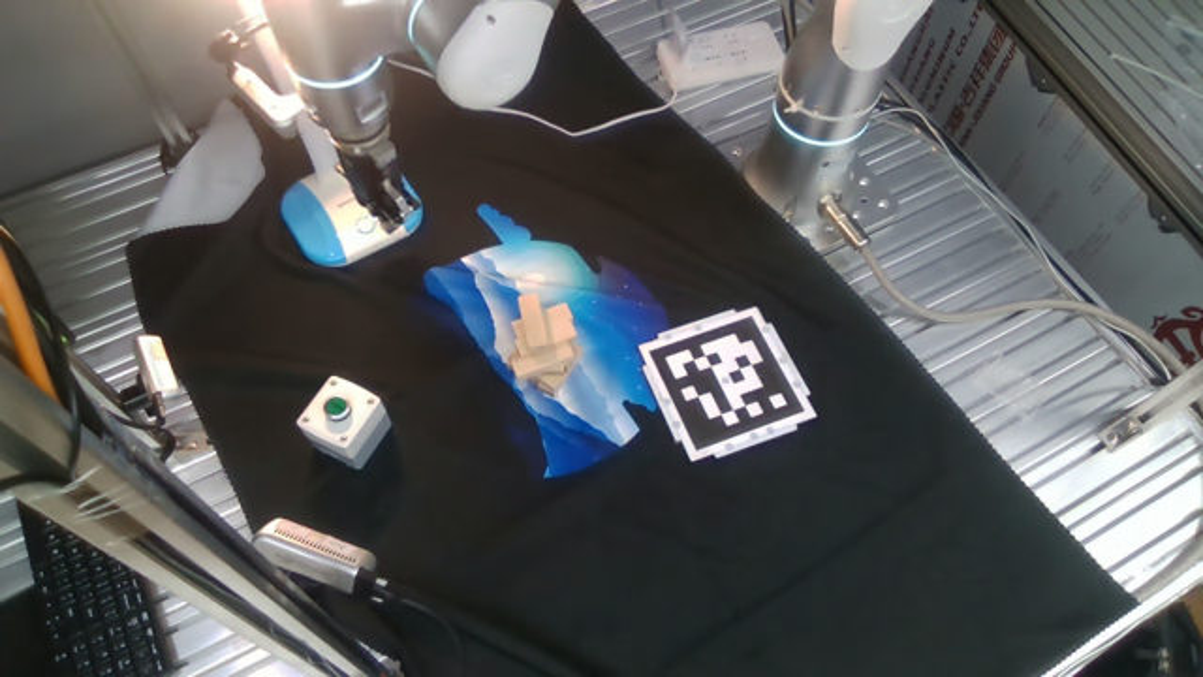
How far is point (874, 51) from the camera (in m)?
0.958
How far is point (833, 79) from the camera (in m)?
0.997
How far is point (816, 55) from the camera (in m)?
0.987
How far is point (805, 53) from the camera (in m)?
1.002
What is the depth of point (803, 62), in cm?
101.0
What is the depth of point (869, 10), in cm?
89.2
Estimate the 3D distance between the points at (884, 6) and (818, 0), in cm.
7.8
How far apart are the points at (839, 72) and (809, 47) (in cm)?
4.5
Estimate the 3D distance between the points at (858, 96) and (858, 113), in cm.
3.3
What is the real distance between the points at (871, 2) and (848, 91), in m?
0.137
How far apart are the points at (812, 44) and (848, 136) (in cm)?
14.6
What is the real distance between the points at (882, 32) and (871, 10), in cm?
4.6
